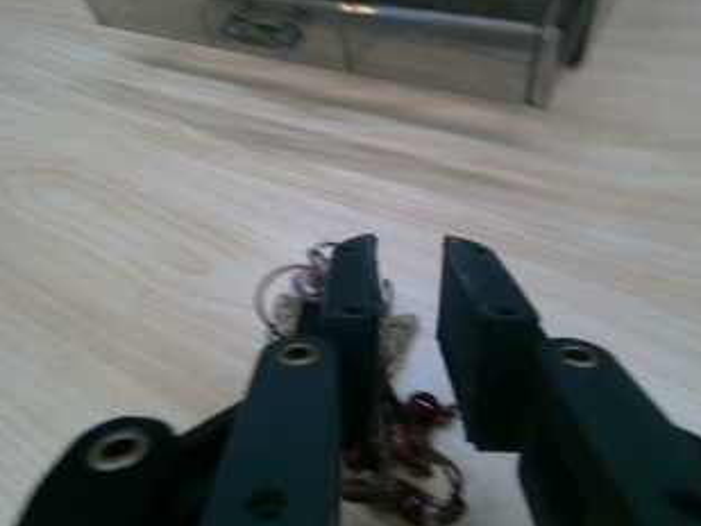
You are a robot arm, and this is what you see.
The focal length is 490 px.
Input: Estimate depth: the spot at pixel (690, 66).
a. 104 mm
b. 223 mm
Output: b. 223 mm
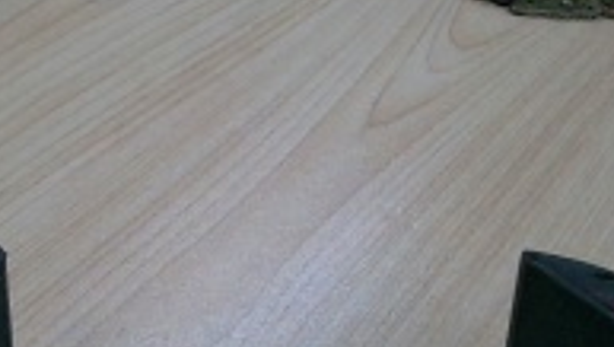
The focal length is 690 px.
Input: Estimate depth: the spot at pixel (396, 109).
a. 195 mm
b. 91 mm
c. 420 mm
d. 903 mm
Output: a. 195 mm
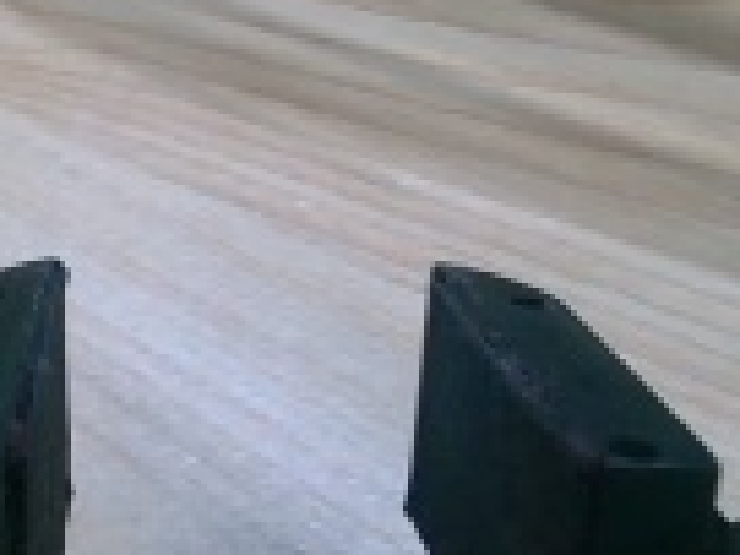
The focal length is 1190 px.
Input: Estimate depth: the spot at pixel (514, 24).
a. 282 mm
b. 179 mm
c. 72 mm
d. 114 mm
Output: b. 179 mm
